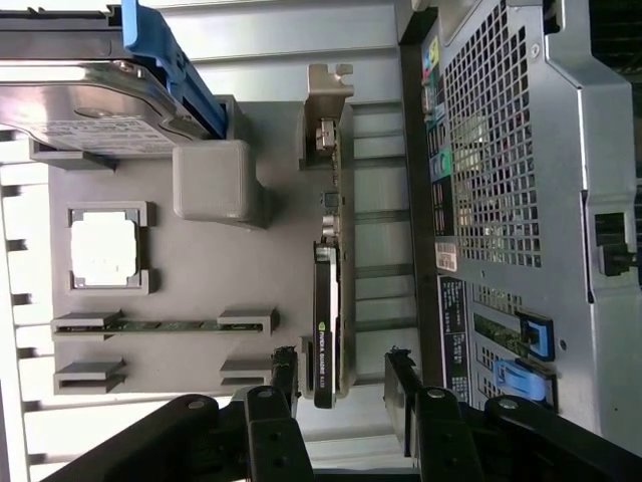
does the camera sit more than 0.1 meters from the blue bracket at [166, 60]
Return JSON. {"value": true}
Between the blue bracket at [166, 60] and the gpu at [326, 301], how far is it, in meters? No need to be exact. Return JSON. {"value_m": 0.13}
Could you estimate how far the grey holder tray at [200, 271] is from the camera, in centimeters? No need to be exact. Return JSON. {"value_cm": 28}
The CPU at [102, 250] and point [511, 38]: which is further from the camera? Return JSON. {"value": "CPU at [102, 250]"}
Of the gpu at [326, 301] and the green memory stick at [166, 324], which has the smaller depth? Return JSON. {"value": "gpu"}
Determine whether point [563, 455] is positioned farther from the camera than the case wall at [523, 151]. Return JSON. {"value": false}
